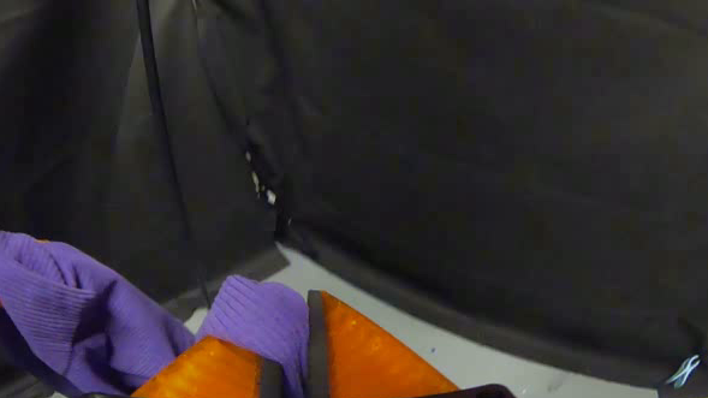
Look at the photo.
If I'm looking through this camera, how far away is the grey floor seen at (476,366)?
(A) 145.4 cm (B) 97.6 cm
(B)
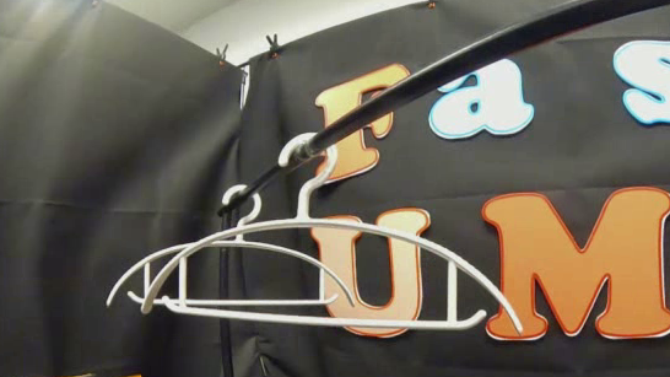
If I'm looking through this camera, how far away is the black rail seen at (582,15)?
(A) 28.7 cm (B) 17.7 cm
(B)
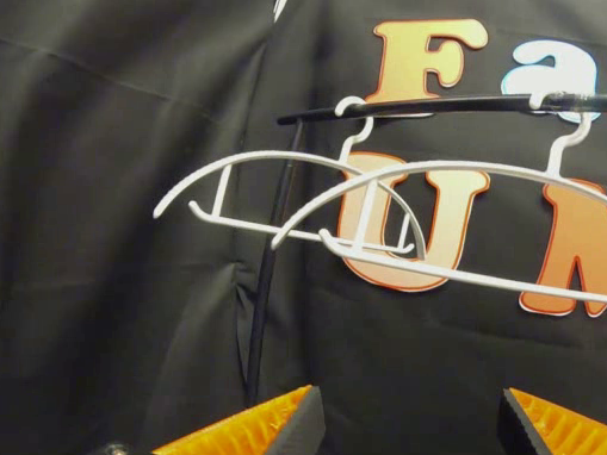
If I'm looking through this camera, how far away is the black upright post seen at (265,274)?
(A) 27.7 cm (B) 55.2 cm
(B)
